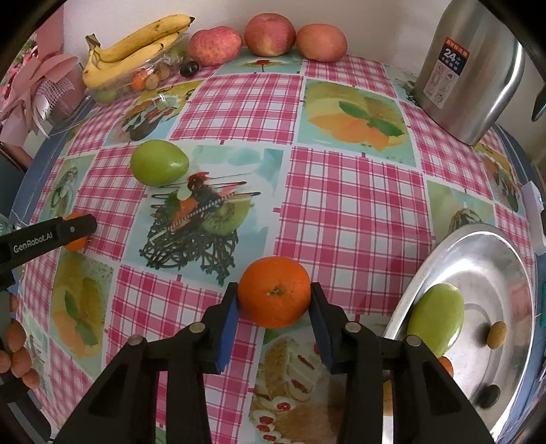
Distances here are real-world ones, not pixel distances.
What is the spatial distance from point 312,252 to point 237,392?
10.7 cm

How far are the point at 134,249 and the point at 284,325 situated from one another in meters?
0.13

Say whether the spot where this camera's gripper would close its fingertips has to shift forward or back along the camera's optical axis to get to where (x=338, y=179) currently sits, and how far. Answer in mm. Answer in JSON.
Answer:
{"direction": "forward", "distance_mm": 21}

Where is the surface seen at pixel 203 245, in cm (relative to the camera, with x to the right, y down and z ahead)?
(-4.8, 0.7, 14.0)

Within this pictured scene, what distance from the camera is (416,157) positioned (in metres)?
0.15

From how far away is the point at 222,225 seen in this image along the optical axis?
0.14 meters

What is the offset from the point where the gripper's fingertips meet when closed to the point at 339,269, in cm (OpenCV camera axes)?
(4.2, -1.4, 0.0)

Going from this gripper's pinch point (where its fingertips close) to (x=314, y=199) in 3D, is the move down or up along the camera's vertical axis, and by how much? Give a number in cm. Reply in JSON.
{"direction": "up", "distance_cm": 6.1}

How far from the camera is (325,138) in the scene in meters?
0.16

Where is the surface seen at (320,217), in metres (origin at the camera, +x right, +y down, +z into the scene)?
(0.033, -0.012, 0.141)

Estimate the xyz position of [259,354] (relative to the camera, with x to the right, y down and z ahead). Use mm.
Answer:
(-8, 75, 115)

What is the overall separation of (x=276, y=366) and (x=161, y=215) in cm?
13.8

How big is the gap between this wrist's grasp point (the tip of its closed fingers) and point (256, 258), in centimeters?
2.5

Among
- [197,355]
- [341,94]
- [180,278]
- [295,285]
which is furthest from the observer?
[341,94]

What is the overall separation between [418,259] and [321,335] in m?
0.10

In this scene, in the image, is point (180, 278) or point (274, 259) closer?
point (274, 259)

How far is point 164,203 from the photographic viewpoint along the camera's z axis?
0.503 ft

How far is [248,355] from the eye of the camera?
0.379 ft

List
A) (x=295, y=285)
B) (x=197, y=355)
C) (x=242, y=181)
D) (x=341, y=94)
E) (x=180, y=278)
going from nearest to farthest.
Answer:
(x=197, y=355)
(x=295, y=285)
(x=180, y=278)
(x=242, y=181)
(x=341, y=94)

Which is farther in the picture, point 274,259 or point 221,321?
point 274,259

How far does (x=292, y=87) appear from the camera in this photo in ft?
0.62

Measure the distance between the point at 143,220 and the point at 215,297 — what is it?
0.298ft

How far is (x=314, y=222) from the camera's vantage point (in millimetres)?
140

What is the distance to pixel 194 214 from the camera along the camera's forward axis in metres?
0.15

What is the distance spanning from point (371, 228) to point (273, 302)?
0.290 ft

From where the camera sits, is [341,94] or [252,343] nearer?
[252,343]

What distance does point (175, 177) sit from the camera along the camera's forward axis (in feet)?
0.47
